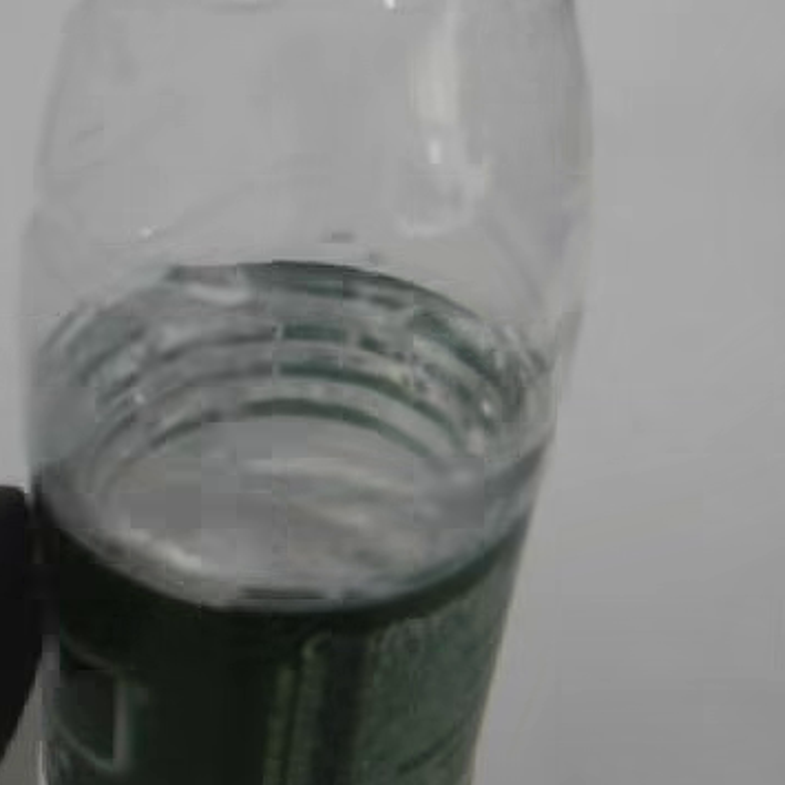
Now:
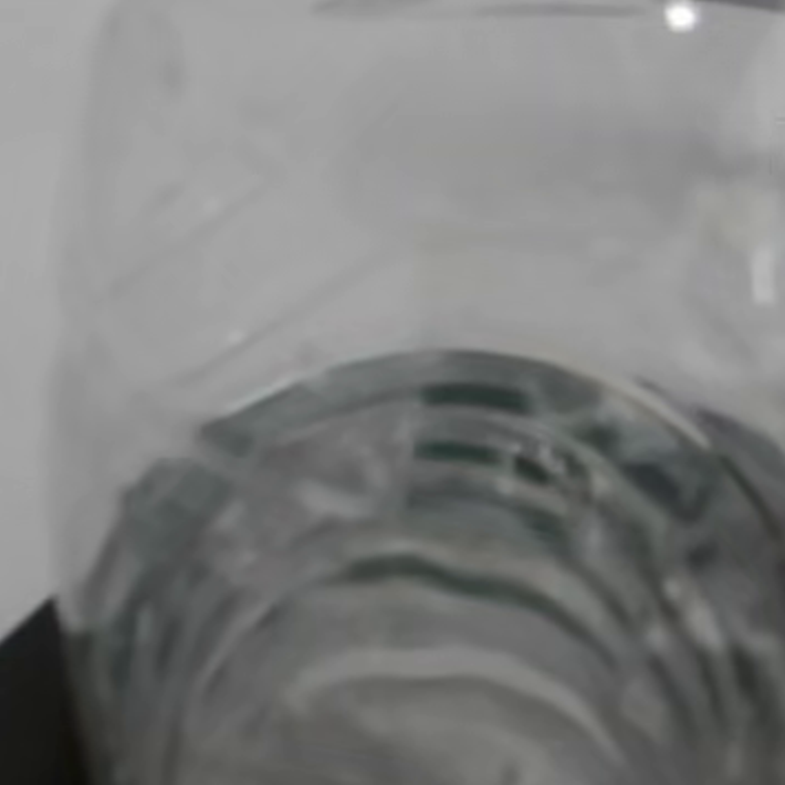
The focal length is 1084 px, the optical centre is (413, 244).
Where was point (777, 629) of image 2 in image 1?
on the gripper
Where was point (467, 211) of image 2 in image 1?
[601, 185]
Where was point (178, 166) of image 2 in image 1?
[348, 131]
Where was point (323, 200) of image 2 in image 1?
[472, 168]
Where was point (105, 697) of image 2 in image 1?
on the gripper
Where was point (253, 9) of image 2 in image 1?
out of view
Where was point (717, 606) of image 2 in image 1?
on the gripper
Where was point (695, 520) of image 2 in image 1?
on the gripper
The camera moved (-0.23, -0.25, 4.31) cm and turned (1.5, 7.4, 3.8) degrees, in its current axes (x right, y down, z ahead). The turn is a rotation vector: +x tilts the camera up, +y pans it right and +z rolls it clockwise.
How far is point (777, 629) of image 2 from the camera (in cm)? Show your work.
Match in image 1: it moves with the camera, so can't triangulate
Depth by eye ~ 8.9 cm
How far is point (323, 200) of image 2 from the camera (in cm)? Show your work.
Match in image 1: (472, 168)
Lens distortion: small
Corrected for the turn = (472, 168) rotated by (-1.5, -7.4, -3.8) degrees = (328, 197)
Shift in x = 328 - 323 = 5 px, too small to triangulate
Depth by eye ~ 33.1 cm
